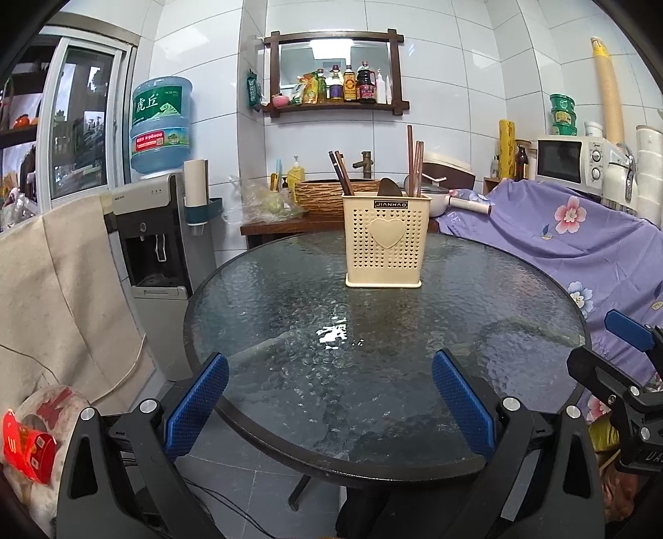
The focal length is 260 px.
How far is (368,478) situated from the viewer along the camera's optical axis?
140 millimetres

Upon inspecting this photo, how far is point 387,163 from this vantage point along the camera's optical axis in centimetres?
126.2

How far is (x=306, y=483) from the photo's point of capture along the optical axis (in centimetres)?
58.8

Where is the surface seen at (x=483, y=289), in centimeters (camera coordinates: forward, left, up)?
(41.3, -28.4, -1.9)

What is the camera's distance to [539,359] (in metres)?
0.234

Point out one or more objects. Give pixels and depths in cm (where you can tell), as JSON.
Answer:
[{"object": "cream perforated utensil holder", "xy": [384, 245], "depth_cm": 39.9}, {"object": "microwave", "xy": [572, 160]}, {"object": "basin", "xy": [327, 195], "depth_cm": 94.1}, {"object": "round glass table", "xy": [290, 332]}, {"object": "water dispenser", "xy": [162, 232]}, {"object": "beige cloth", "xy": [62, 290]}]

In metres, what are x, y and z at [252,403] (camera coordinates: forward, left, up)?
(0.218, 0.077, -0.121)

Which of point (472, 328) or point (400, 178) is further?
point (400, 178)

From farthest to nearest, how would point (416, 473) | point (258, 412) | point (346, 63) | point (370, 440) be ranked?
point (346, 63), point (258, 412), point (370, 440), point (416, 473)

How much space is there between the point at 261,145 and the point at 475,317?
4.156 feet

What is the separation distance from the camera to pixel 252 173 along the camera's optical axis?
1.072 meters

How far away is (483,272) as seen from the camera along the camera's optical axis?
0.483 m

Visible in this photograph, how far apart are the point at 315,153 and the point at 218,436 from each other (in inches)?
56.40

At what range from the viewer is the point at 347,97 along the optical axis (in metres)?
1.047

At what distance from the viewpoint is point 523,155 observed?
2.931 ft

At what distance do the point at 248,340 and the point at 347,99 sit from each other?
4.106 feet

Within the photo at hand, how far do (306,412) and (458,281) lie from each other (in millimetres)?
375

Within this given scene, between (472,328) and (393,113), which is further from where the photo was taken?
(393,113)
